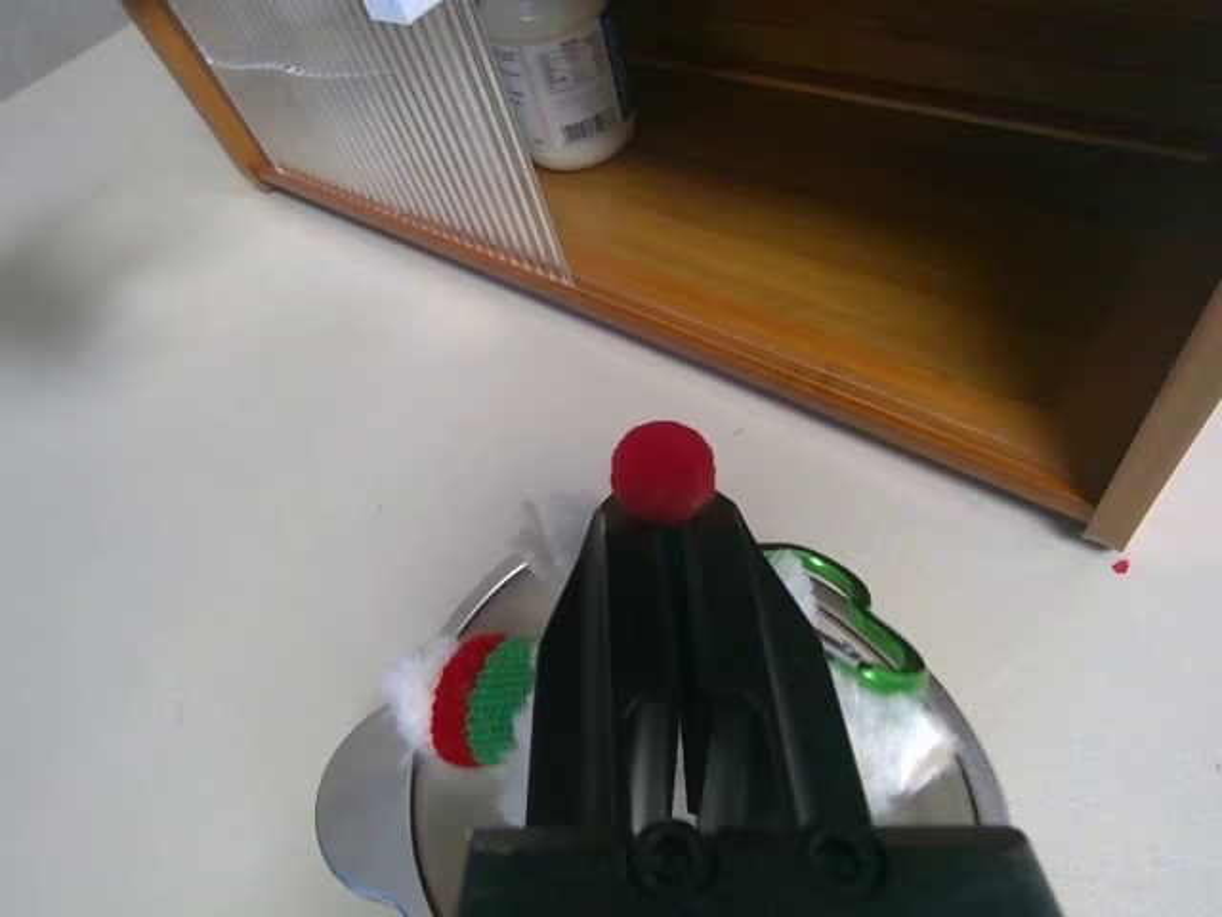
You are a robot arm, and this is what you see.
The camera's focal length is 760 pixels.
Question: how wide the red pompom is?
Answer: approx. 13 mm

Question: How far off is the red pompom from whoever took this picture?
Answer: approx. 93 mm

